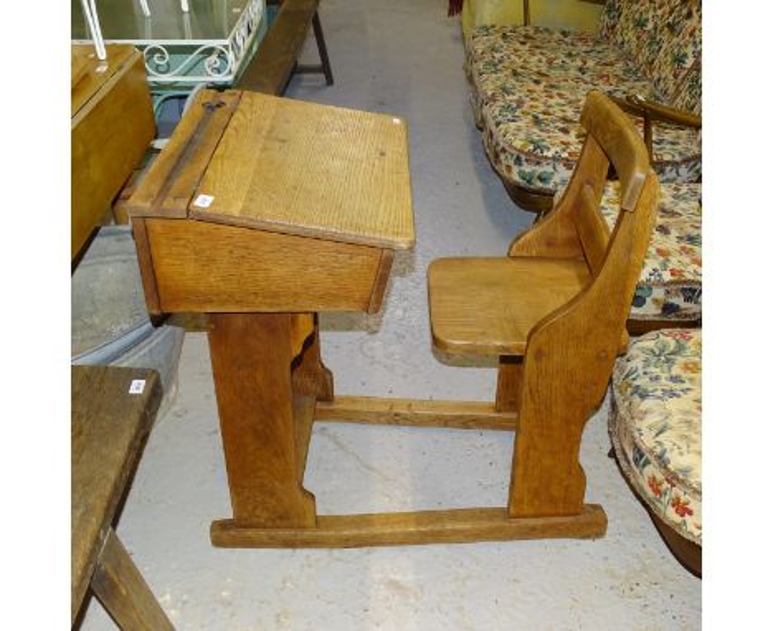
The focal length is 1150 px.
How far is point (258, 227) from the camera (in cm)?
180.5
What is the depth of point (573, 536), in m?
2.327
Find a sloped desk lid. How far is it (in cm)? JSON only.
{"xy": [286, 170], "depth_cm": 193.3}
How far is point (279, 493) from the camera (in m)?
2.232
